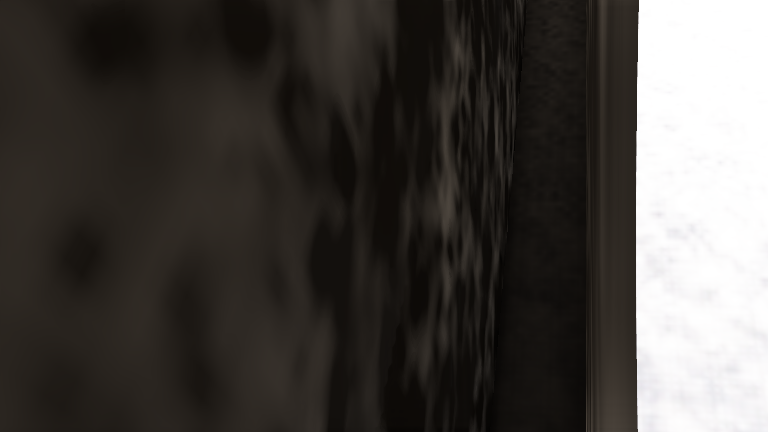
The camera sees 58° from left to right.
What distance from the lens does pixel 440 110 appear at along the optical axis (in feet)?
1.283

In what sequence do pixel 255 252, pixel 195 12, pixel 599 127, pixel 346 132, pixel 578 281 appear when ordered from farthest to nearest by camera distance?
pixel 578 281 → pixel 346 132 → pixel 255 252 → pixel 195 12 → pixel 599 127

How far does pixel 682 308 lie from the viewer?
634 millimetres

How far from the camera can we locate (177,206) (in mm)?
139

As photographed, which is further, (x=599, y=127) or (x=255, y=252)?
(x=255, y=252)

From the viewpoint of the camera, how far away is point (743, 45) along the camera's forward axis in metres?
0.831

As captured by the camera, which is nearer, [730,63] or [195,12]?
[195,12]

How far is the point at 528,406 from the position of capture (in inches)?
23.94

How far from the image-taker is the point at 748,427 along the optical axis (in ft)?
1.828

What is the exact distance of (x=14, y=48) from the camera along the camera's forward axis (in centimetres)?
9.9

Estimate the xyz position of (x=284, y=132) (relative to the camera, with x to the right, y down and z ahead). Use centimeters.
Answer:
(-2.7, -2.3, 18.8)

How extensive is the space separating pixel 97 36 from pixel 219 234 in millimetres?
53

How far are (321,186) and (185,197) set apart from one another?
7.6 centimetres

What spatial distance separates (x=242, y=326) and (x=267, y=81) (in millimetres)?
63

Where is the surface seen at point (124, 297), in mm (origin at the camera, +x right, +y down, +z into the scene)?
(-46, 15, 123)

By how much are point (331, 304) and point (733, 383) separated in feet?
1.603

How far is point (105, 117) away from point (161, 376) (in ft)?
0.166

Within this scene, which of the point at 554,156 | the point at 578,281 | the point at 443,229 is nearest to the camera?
the point at 443,229

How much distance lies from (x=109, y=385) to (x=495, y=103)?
1.805ft

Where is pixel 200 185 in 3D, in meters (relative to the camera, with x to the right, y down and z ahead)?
(-0.039, -0.007, 0.147)

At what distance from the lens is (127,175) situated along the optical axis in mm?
123

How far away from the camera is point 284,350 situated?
188 mm

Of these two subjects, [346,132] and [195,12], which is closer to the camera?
[195,12]
